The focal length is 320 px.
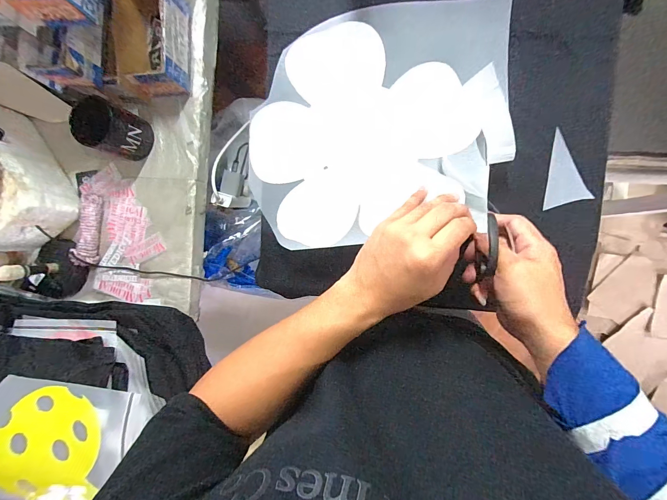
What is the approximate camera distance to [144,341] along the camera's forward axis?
0.494 metres

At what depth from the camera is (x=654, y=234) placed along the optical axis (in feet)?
3.751

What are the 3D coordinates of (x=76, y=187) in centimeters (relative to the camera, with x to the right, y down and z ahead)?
(-50.7, -12.3, 61.5)

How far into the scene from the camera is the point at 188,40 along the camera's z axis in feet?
1.834

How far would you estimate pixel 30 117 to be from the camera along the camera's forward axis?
614 millimetres

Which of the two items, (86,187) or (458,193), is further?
(86,187)

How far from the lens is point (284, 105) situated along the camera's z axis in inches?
16.33

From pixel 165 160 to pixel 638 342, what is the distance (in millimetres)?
1544

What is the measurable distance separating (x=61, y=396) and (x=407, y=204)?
0.617 metres

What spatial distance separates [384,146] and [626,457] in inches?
14.08

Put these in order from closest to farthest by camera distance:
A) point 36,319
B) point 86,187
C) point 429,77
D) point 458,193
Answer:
point 458,193, point 429,77, point 36,319, point 86,187

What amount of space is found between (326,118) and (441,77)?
0.468 ft

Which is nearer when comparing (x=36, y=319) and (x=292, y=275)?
(x=292, y=275)

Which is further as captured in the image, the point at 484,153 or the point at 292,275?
the point at 292,275

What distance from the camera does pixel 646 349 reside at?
1143mm

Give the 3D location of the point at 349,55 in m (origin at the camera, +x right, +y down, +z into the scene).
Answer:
(0.019, -0.241, 0.404)

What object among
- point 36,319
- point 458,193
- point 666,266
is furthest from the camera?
point 666,266

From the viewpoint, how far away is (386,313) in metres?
0.315

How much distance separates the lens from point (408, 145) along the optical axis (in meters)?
0.398

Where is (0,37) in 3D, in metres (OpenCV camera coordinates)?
(-0.481, -0.305, 0.449)

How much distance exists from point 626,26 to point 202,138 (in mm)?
654

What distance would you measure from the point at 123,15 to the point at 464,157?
582 mm

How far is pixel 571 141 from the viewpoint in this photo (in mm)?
374
